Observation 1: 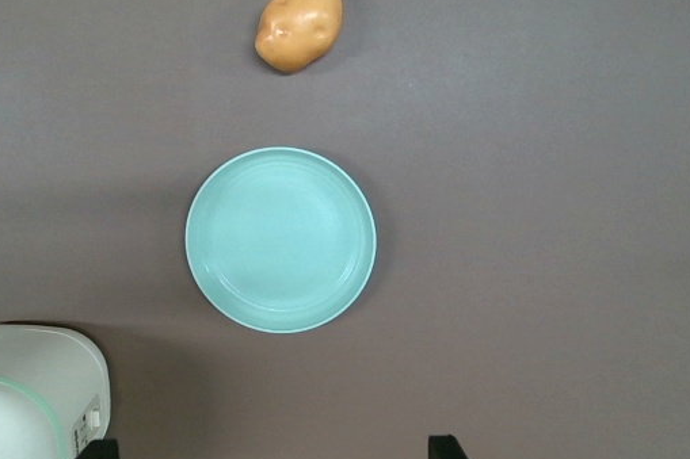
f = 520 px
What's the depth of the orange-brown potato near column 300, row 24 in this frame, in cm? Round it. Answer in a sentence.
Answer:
The z-distance from the camera to the orange-brown potato near column 300, row 24 is 48 centimetres.
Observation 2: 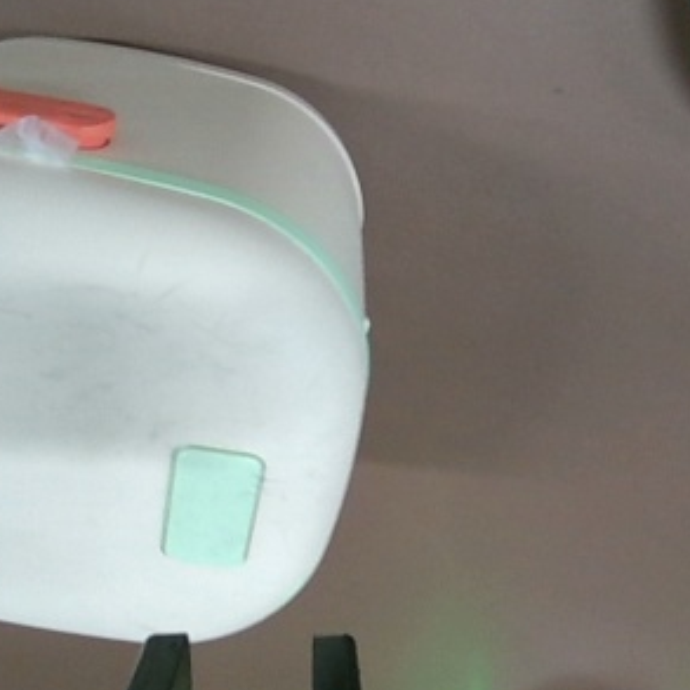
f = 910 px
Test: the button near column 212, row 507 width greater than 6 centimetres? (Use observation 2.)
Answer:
no
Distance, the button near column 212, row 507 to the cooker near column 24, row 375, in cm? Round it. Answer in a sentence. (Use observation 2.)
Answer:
As the crow flies, the button near column 212, row 507 to the cooker near column 24, row 375 is 7 centimetres.
